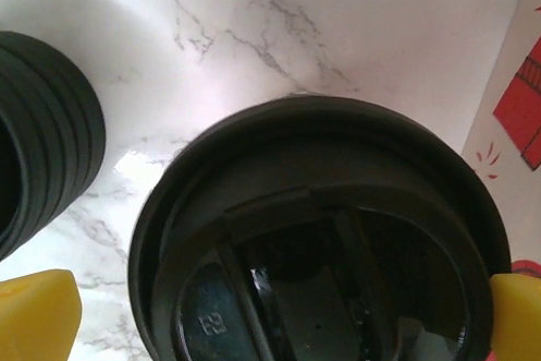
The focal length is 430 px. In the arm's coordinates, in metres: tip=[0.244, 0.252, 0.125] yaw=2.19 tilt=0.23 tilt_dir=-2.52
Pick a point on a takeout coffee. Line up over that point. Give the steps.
Takeout coffee: at (311, 223)
Spot straight below the gripper: (282, 293)
Error right in the picture ~ 0.006 m
Error up in the picture ~ 0.022 m
Picture right, in the arm's axes = (cos(yaw), sin(yaw)) = (cos(2.19), sin(2.19)) = (-0.580, 0.814)
Picture up, in the arm's axes = (-sin(yaw), cos(yaw)) = (-0.814, -0.580)
Move = error right * picture right + error up * picture up = 0.006 * (-0.580, 0.814) + 0.022 * (-0.814, -0.580) = (-0.021, -0.008) m
New position = tip + move = (0.244, 0.252) + (-0.021, -0.008) = (0.223, 0.244) m
Distance to move = sqrt((-0.021)**2 + (-0.008)**2) = 0.022 m
Lined up to begin with (within 0.02 m)? 0.022 >= 0.02, so no
